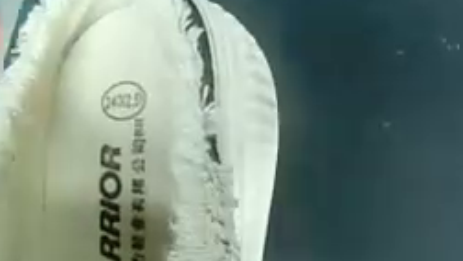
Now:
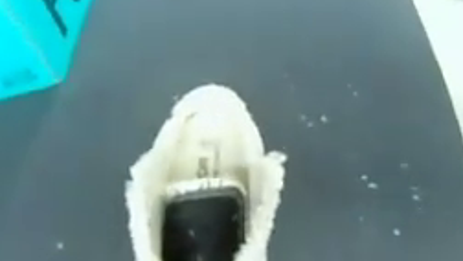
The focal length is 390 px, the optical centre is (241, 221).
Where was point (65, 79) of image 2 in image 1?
out of view
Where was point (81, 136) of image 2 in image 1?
[259, 4]
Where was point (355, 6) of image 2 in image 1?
out of view
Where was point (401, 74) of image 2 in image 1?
out of view
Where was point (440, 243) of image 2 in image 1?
out of view
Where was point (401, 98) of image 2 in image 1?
out of view
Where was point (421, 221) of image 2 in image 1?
out of view
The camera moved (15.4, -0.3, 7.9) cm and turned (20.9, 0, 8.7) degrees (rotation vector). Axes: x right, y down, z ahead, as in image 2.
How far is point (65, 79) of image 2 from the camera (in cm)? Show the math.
Same point in image 1: out of view, so can't triangulate
Depth by eye ≈ 38.7 cm
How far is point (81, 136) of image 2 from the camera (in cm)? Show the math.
Same point in image 1: (259, 4)
Lens distortion: too large to triangulate
Depth by eye ≈ 35.6 cm
